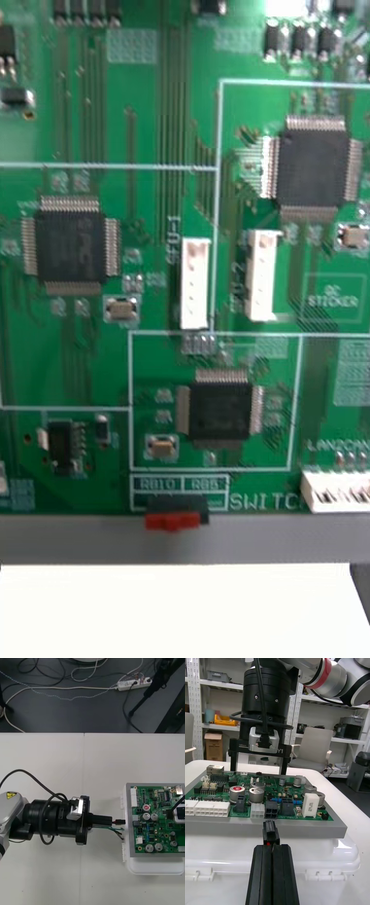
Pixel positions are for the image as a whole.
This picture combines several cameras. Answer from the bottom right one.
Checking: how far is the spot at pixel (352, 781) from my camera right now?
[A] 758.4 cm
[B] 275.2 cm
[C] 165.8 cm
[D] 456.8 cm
[B] 275.2 cm
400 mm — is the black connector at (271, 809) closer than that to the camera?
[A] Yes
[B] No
[A] Yes
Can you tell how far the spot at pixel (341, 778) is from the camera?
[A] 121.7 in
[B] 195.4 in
[A] 121.7 in
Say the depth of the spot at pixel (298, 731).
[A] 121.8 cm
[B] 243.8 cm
[B] 243.8 cm
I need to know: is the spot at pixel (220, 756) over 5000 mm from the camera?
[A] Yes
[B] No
[B] No
